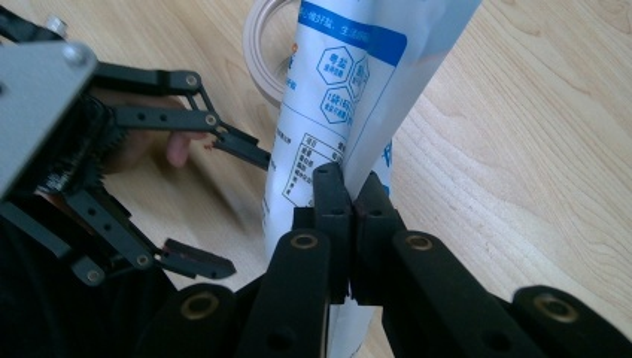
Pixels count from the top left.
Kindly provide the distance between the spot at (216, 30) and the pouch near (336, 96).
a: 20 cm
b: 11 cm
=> a
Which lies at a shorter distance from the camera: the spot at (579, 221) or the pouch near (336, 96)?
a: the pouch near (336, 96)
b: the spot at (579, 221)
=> a
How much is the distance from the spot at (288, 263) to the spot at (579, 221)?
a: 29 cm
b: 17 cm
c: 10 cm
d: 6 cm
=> a
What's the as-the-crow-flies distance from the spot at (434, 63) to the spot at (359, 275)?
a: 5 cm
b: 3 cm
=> a
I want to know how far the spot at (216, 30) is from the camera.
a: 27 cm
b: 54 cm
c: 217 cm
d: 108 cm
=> a
